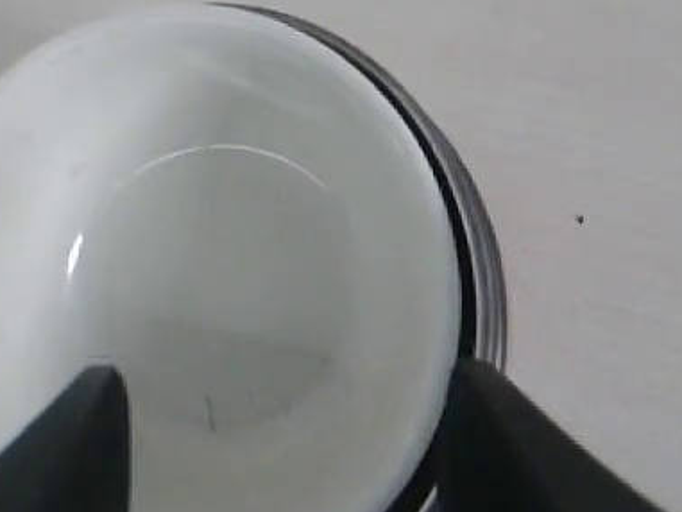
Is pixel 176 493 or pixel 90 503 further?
pixel 176 493

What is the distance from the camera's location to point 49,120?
214mm

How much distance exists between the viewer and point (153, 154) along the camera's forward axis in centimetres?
23.7

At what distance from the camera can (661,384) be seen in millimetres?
241

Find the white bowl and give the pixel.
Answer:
(181, 230)

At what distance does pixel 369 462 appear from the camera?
0.603ft

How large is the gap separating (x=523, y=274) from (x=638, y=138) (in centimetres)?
4.9

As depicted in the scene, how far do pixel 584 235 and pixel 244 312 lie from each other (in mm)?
99

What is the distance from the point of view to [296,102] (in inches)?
8.05

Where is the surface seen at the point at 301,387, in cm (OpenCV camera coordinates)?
(-1.1, 3.7, 25.1)

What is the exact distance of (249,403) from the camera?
0.833 feet

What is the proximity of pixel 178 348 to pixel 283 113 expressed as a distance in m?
0.085

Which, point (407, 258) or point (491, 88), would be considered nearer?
point (407, 258)

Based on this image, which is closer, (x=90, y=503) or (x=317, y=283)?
(x=90, y=503)

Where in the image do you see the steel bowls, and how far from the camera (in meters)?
[491,283], 0.256 meters

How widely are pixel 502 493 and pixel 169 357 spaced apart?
0.581 ft

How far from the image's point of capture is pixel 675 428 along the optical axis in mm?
238

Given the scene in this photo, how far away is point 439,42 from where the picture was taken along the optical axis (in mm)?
270

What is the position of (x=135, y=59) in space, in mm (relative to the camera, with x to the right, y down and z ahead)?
(-49, -47, 206)
